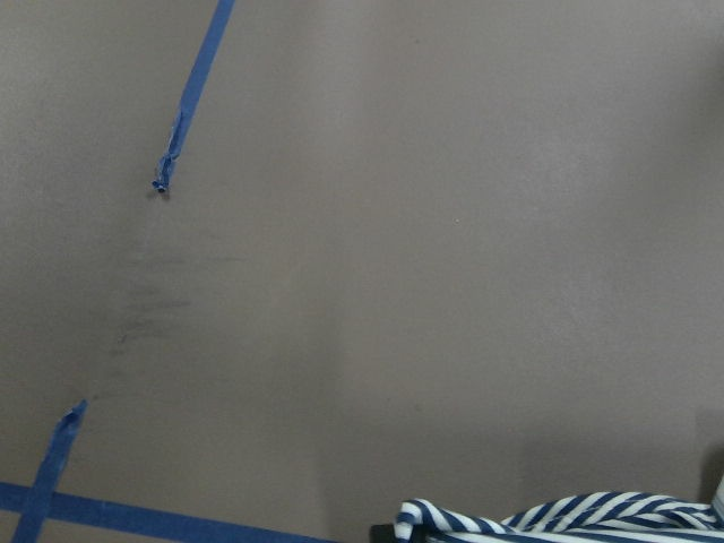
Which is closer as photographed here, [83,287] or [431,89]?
[83,287]

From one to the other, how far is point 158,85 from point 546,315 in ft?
0.811

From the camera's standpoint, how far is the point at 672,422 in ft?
0.821

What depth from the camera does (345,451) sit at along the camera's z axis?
23.3 cm

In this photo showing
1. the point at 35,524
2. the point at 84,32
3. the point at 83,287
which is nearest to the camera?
the point at 35,524

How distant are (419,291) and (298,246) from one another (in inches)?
2.59

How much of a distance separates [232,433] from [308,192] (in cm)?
12.7

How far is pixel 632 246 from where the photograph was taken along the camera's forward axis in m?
0.286

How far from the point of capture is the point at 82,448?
0.735 ft

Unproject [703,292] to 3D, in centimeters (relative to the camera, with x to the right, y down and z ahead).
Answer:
(18.1, 0.9, 27.9)

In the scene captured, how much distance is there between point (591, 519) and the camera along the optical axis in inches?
8.86

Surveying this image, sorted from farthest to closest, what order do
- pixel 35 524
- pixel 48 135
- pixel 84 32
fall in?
1. pixel 84 32
2. pixel 48 135
3. pixel 35 524

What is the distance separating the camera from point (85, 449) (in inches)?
8.81

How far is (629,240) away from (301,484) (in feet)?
0.697

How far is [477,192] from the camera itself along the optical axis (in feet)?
0.954

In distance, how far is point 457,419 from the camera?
9.55 inches

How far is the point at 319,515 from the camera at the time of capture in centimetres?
22.3

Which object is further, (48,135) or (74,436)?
(48,135)

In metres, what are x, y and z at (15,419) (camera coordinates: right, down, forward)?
(-0.150, 0.062, 0.226)

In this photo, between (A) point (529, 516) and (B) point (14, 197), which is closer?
(A) point (529, 516)

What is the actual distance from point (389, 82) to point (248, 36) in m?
0.090

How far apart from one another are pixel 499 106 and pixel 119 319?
241mm

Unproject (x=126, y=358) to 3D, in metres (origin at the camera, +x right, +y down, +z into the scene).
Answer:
(-0.108, 0.038, 0.240)
